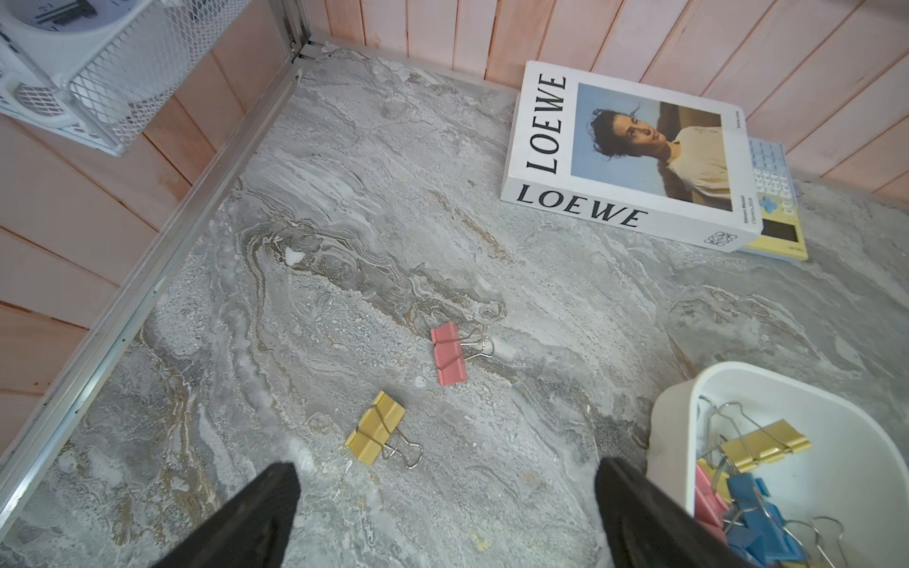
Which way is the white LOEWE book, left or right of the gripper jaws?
Right.

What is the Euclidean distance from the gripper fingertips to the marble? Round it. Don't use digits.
Twenty-eight centimetres.

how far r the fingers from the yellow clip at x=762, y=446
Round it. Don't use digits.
Thirty centimetres.

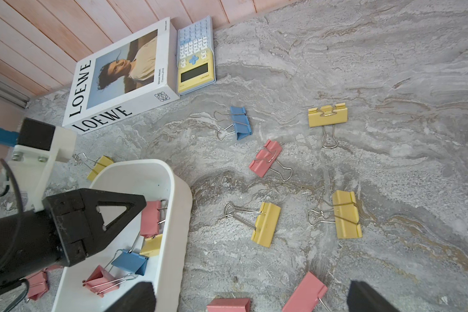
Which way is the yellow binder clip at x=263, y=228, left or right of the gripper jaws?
Right.

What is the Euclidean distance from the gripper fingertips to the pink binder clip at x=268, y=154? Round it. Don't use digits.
Twenty-one centimetres.

